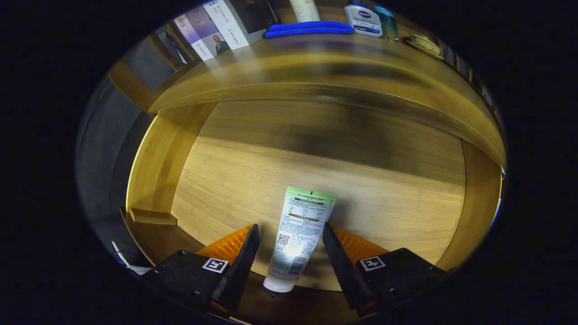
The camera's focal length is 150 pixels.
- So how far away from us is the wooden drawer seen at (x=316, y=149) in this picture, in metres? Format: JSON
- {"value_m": 0.176}
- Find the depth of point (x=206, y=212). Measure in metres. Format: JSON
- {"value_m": 0.180}
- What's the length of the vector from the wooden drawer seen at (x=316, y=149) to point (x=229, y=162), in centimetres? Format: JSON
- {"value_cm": 12.0}
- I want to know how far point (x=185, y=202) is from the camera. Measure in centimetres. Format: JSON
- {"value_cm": 19.3}
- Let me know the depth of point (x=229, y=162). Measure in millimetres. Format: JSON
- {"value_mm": 195}
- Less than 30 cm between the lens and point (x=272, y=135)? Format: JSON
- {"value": true}
